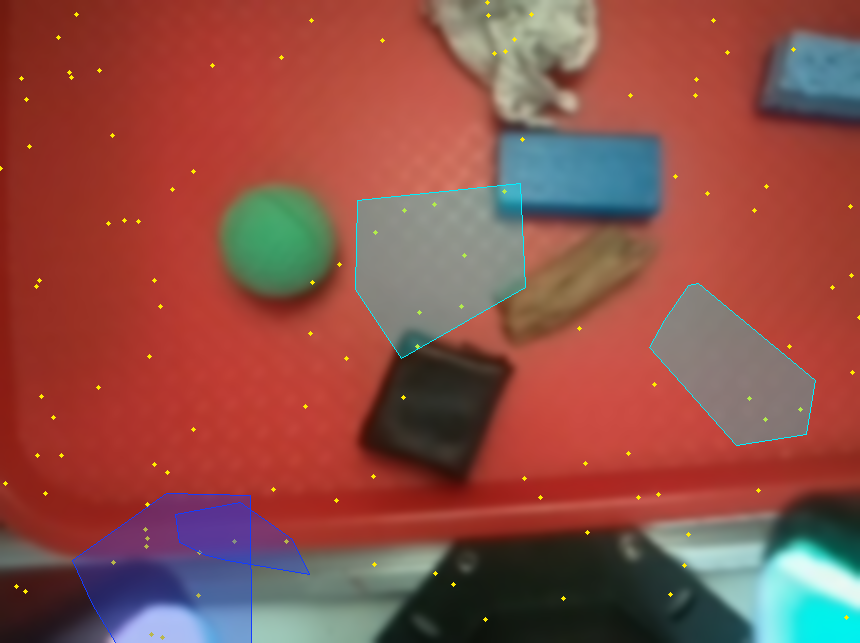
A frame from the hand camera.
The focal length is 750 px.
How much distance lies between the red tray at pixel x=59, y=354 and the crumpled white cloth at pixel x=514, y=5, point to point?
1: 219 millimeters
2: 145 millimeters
1

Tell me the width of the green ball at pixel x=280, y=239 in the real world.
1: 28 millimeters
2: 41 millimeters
2

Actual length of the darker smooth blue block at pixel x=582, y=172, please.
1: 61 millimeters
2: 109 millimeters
1

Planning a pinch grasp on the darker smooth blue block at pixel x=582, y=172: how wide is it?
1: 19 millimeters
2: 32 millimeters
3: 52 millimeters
2

